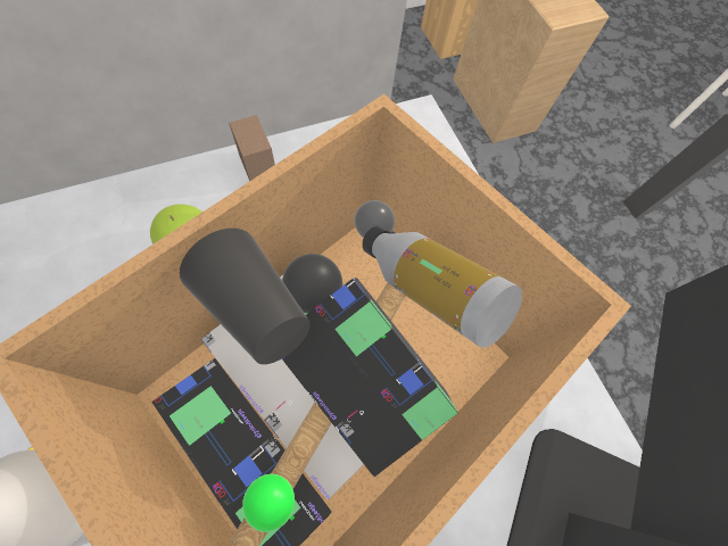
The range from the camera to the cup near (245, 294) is 0.330 m.
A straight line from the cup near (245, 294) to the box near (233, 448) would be 0.171 m long.
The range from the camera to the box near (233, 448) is 0.400 m.
